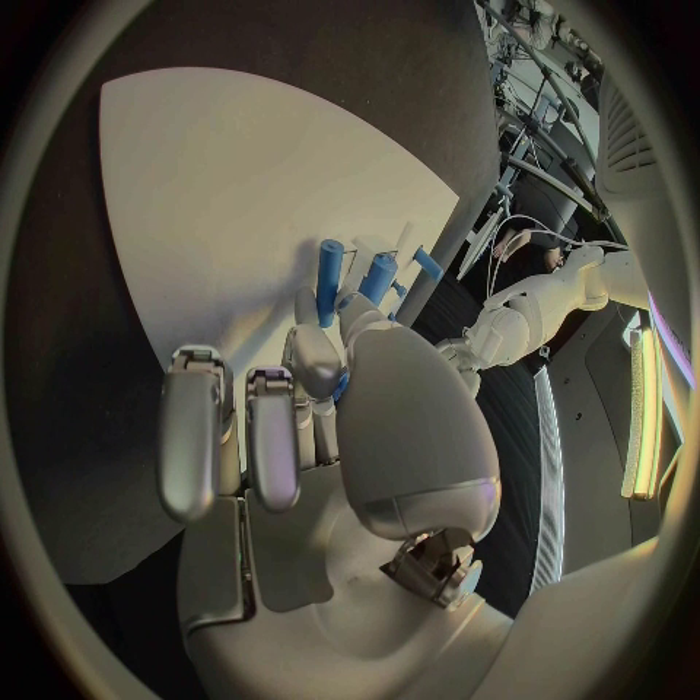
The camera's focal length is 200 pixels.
Question: Compare the depth of the point at (295, 181) and the point at (509, 457); which is closer to the camera?
Answer: The point at (295, 181)

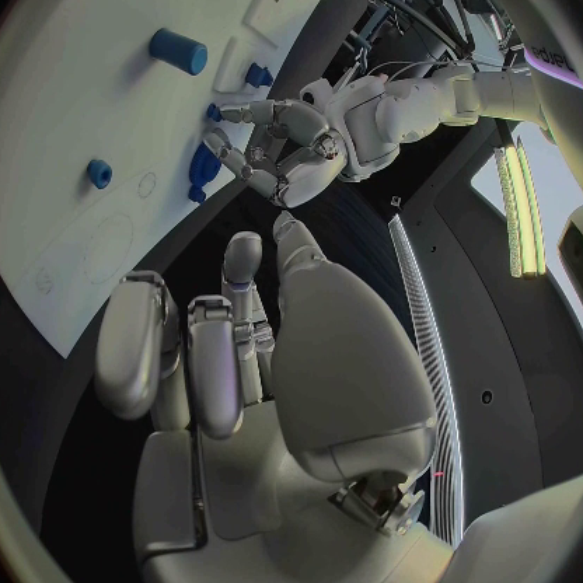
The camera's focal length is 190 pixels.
Question: Compare the depth of the point at (425, 192) and the point at (171, 194); which is closer to the camera?
Answer: The point at (171, 194)

